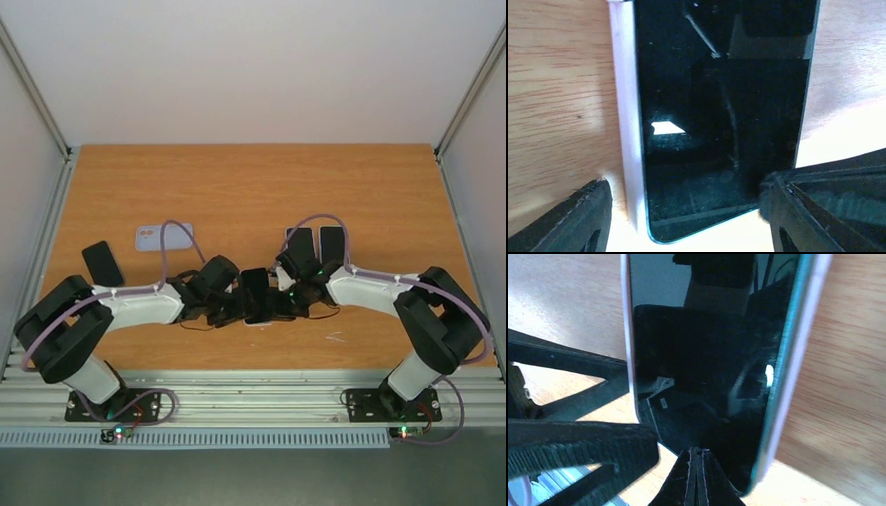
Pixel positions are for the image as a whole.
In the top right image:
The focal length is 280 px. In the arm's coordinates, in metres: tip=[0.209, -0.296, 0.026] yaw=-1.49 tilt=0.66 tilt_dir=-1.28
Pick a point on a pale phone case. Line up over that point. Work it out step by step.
Pale phone case: at (624, 104)
Going straight down, the gripper lands at: (678, 185)
Offset right in the image ≈ -0.016 m
Offset up in the image ≈ 0.033 m
Image right, in the arm's axes = (cos(yaw), sin(yaw)) = (cos(-1.49), sin(-1.49)) = (0.081, -0.997)
Image up, in the arm's axes = (-sin(yaw), cos(yaw)) = (0.997, 0.081)
Move = offset right × image right + offset up × image up = -0.016 × (0.081, -0.997) + 0.033 × (0.997, 0.081) = (0.032, 0.019) m
Goal = tip + move = (0.209, -0.296) + (0.032, 0.019) = (0.241, -0.277) m
Distance to move = √(0.032² + 0.019²) = 0.037 m
Lined up already (within 0.02 m)? 0.037 ≥ 0.02, so no
